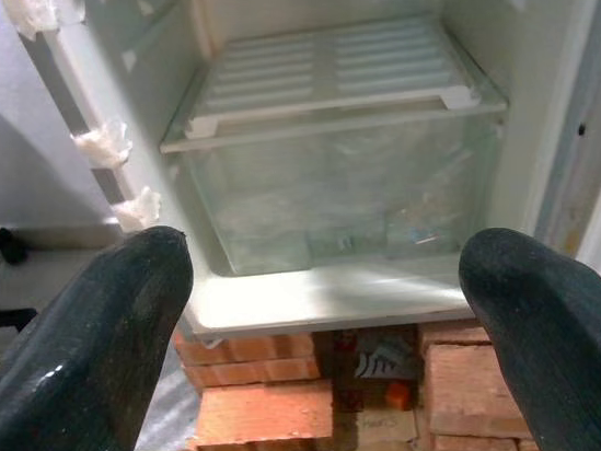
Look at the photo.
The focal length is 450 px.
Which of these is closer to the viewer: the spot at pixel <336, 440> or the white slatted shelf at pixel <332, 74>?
It looks like the white slatted shelf at pixel <332, 74> is nearer.

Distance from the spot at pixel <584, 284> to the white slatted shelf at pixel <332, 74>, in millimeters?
Looks like 487 millimeters.

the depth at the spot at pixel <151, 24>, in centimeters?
50.4 centimeters from the camera.

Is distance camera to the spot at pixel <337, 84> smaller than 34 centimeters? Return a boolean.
false

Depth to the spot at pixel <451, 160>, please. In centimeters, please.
Roughly 51.3 centimeters from the viewpoint.

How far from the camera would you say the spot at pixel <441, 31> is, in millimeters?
Maybe 569 millimeters.

